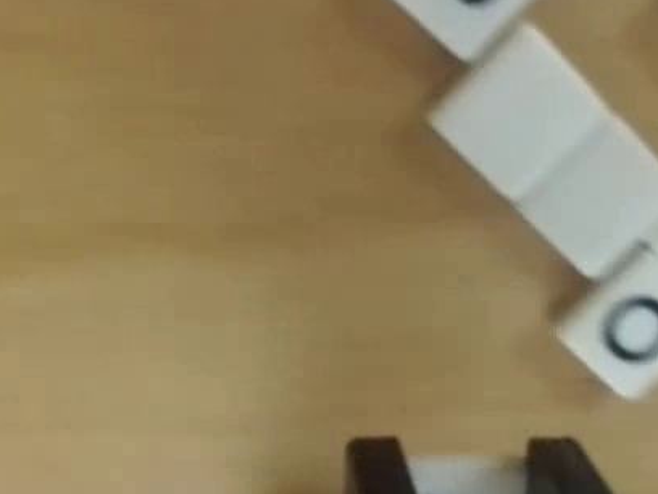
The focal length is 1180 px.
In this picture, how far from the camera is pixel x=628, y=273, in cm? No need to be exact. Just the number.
18
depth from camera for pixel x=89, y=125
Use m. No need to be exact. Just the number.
0.16
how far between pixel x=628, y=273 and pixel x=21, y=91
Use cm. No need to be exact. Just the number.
9
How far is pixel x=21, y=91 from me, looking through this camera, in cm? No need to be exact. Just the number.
16
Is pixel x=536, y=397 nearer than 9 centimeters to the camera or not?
no
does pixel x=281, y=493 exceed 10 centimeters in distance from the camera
yes
